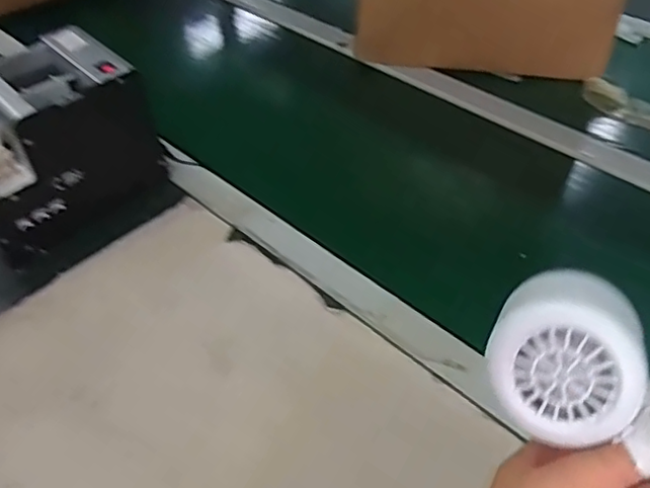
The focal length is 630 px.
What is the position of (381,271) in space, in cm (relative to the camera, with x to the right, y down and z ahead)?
(9.5, 4.6, 106.4)

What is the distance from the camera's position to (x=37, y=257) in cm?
61.5

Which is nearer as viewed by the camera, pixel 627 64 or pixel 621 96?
pixel 621 96

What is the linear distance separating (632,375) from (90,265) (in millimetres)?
513

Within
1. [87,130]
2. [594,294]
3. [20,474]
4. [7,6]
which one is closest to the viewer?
[594,294]

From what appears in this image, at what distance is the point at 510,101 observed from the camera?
0.86m

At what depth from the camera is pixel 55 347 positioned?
541 mm

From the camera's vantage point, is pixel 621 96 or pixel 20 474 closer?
pixel 20 474

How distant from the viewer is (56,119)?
56.5 cm

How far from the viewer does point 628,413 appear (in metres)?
0.23

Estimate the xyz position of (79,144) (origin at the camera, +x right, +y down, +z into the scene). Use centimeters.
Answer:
(-23.2, -9.5, 59.8)

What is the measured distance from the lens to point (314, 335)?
1.786 ft

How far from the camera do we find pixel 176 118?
0.95m

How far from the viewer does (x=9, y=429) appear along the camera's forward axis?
0.49 meters

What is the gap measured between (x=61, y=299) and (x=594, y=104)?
2.214ft

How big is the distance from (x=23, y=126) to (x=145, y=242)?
0.509ft

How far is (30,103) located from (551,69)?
0.62 metres

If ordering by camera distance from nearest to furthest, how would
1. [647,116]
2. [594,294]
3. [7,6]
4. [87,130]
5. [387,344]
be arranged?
[594,294]
[387,344]
[87,130]
[647,116]
[7,6]

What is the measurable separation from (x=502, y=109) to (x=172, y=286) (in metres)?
0.53

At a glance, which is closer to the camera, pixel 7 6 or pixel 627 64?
pixel 627 64

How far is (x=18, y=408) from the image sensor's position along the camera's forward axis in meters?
0.50

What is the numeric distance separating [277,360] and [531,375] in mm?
319

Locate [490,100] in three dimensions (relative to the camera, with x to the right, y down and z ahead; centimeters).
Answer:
(23.3, -20.2, 87.0)
